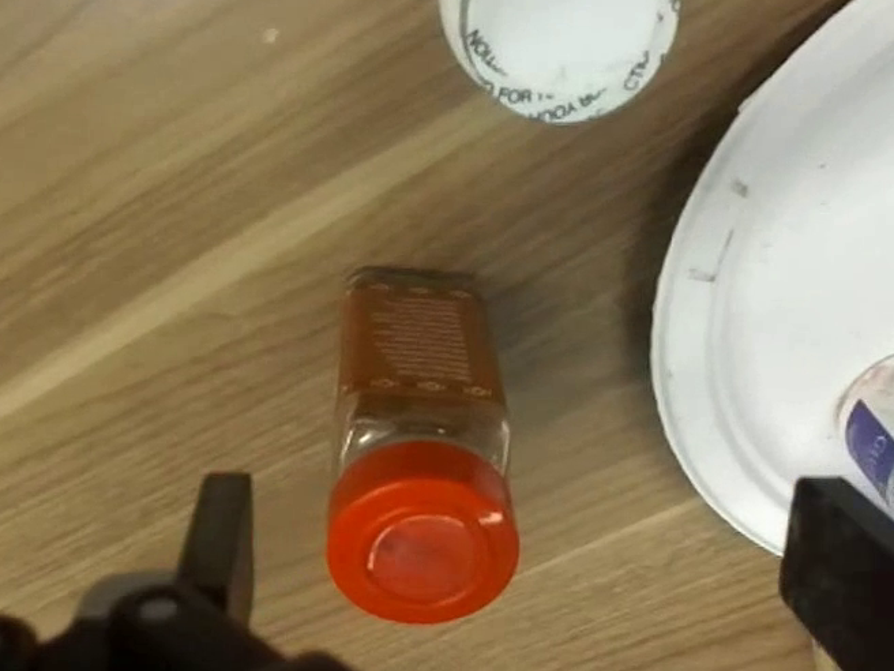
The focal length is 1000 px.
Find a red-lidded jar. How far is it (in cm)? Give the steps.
Position in the image: (423, 528)
Edge pixels: (338, 441), (507, 452)
Apparent size = sqrt((507 - 338)^2 + (452 - 441)^2) = 169 px
True size ≈ 4.0 cm
Distance = focal length * true size / apparent size = 1000 * 4.0 / 169 = 23.7 cm
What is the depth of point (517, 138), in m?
0.283
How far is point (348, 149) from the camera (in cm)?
28.7
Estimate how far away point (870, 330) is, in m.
0.309
